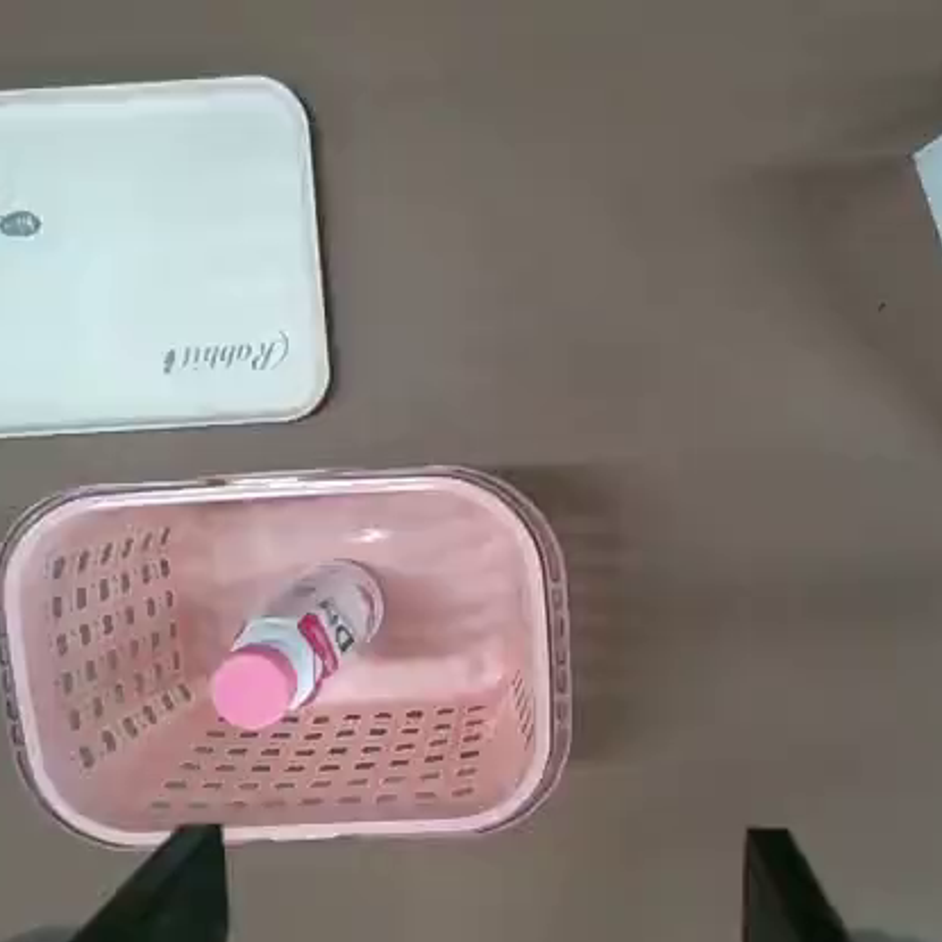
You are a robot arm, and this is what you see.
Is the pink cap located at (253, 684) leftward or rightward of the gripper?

left

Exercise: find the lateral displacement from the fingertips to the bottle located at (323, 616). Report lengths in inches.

Roughly 5 inches to the left.

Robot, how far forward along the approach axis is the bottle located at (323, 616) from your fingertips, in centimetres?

About 34 centimetres, forward only.

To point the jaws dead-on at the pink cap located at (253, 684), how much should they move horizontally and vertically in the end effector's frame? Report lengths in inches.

In gripper coordinates, pointing the fingers straight at the pink cap located at (253, 684) calls for a shift of 5 inches to the left and 2 inches down.

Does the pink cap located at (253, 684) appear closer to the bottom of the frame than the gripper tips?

No.

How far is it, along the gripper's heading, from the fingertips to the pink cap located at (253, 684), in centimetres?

The pink cap located at (253, 684) is 27 centimetres ahead.

